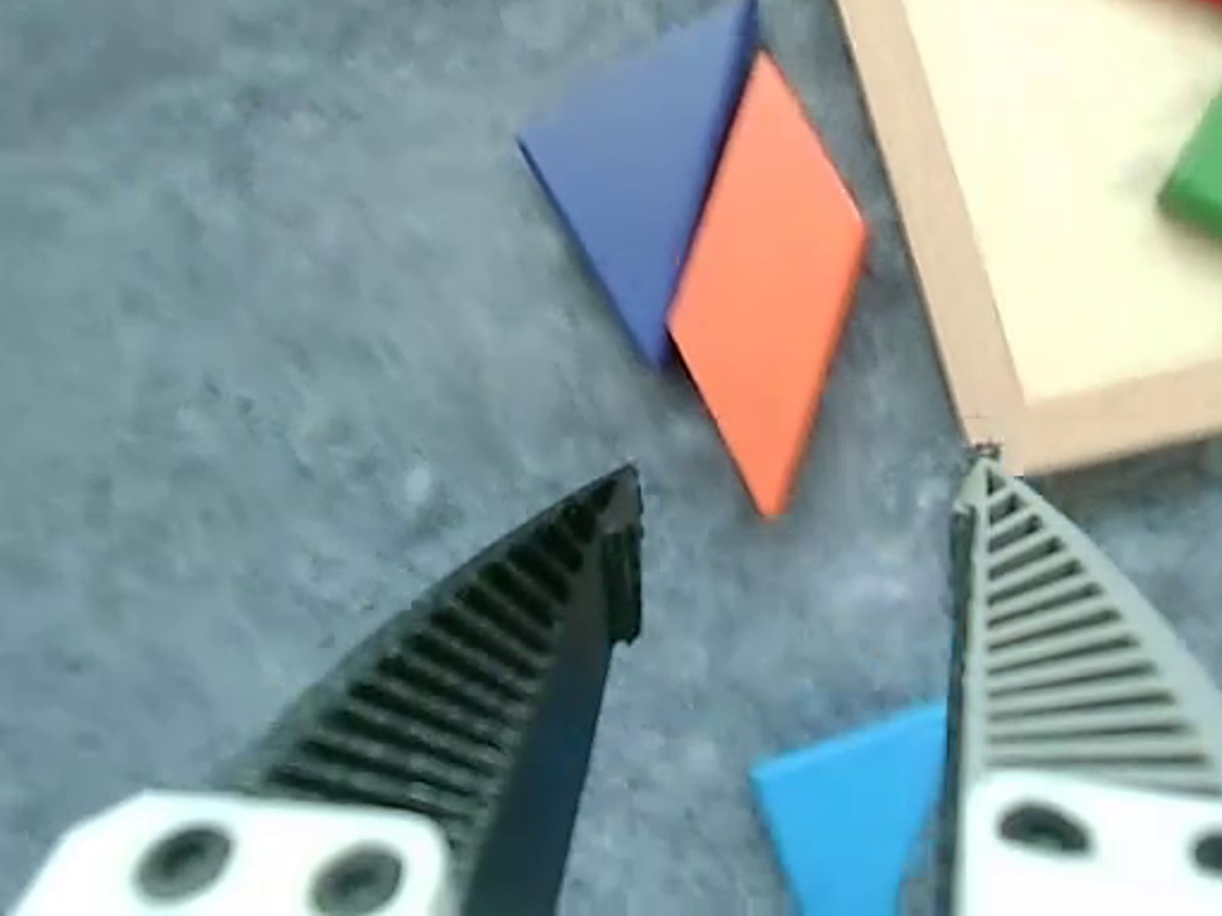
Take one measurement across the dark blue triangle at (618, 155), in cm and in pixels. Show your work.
Physical size ≈ 3.2 cm
Endpoints: (524, 129), (708, 180)
Size in pixels = √((708 - 524)² + (180 - 129)²) = 191 px
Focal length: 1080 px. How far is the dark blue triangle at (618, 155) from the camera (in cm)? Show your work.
Distance = focal length · physical size / size in pixels = 1080 · 3.2 / 191 = 18.1 cm
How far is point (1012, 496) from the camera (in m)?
0.11
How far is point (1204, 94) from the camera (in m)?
0.16
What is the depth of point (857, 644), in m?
0.16
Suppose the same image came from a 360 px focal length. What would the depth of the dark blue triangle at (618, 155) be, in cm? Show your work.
Distance = focal length · physical size / size in pixels = 360 · 3.2 / 191 = 6.0 cm
